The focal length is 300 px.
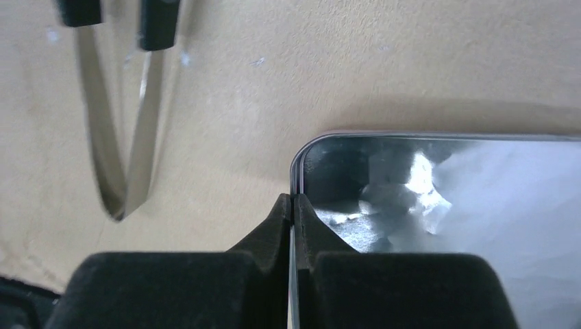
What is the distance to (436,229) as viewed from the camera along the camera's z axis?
0.16 metres

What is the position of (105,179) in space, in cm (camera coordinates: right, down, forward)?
(-11.3, 0.6, 17.5)

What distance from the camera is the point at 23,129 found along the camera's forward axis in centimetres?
18.3

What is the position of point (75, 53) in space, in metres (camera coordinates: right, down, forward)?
(-0.114, -0.060, 0.152)

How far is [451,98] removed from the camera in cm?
13.0

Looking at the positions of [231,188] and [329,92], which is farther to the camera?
[231,188]

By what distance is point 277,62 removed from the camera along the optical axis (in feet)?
0.45

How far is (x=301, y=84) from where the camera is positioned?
0.14 meters

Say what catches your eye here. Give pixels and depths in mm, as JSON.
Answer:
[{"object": "shiny tin lid", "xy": [446, 206], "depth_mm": 152}]

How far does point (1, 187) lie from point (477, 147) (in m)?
0.31

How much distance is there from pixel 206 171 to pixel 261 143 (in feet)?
0.13

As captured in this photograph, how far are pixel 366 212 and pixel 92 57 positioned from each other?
6.46 inches

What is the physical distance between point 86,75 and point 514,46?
20.2cm

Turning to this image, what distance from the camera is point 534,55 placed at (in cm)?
11.7

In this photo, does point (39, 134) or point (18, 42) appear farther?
point (39, 134)

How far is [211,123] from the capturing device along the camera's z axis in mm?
157

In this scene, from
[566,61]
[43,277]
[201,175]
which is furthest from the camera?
[43,277]

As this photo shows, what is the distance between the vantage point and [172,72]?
0.484 feet
